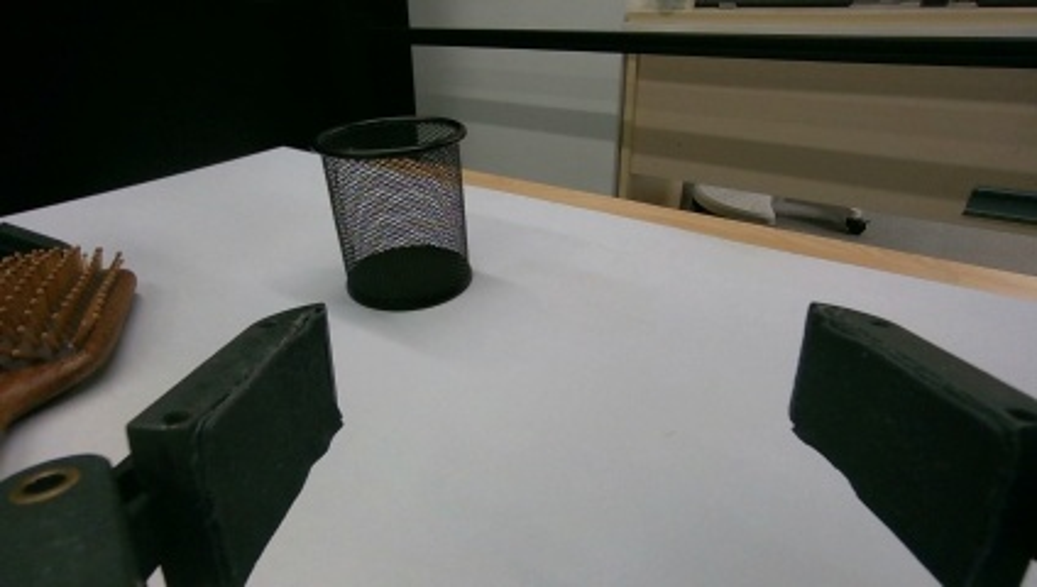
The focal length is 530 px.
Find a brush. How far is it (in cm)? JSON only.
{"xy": [57, 319], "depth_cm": 26.7}
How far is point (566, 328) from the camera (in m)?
0.304
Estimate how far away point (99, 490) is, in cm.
5.5
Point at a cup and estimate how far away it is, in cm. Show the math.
Location: (394, 214)
Opposite edges: (333, 216), (463, 211)
Span in the image = √((463 − 333)² + (216 − 211)²) = 130 px
Physical span ≈ 7.6 cm
Depth = focal length × physical span / span in the image = 530 × 7.6 / 130 = 31.0 cm
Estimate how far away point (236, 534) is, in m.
0.065
